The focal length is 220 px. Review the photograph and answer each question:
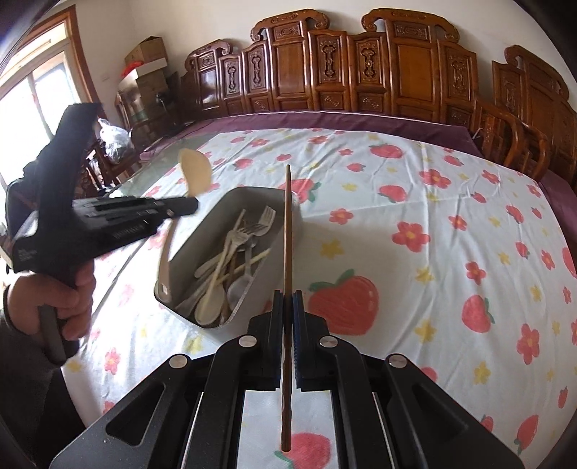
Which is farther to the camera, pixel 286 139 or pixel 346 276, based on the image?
pixel 286 139

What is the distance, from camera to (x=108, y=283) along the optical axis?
325mm

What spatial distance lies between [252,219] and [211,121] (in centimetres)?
142.5

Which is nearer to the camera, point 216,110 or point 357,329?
point 357,329

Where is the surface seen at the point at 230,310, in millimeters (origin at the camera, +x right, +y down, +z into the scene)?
(-66, 77, 242)

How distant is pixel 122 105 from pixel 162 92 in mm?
398

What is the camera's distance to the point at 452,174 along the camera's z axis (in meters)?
0.36

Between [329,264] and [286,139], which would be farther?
[286,139]

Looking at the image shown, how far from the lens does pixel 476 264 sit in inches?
8.72

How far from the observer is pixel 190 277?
0.29m

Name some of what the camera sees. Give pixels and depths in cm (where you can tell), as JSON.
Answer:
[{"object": "long brown wooden chopstick", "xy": [287, 231]}, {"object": "spoon", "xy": [196, 175], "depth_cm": 21.3}]

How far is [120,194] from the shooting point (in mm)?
613

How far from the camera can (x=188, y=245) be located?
27.5 centimetres

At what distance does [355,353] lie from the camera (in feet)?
0.23

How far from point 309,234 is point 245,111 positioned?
1392 mm

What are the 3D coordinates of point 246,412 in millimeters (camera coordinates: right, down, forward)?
(-41, 168, 171)

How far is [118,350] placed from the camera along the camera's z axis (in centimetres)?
23.0

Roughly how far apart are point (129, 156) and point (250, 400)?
1.93m
